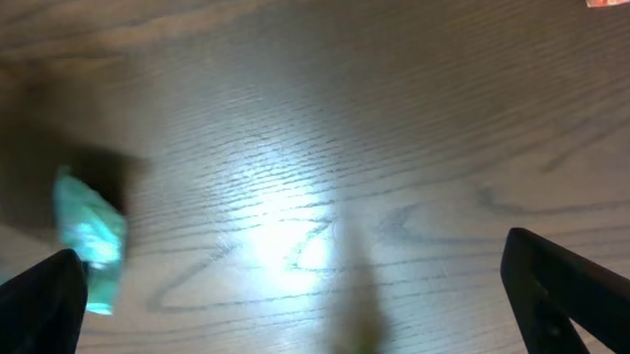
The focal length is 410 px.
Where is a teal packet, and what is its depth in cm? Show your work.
Pixel: (91, 222)
Edges: (85, 185), (104, 314)
Span in pixels = sqrt((104 - 85)**2 + (314 - 185)**2) = 130 px
Real span ~ 10.9 cm
Distance from the camera = focal length * real span / span in pixels = 410 * 10.9 / 130 = 34.4 cm
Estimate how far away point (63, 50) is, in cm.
31.7
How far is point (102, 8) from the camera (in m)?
0.305
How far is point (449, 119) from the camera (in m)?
0.314
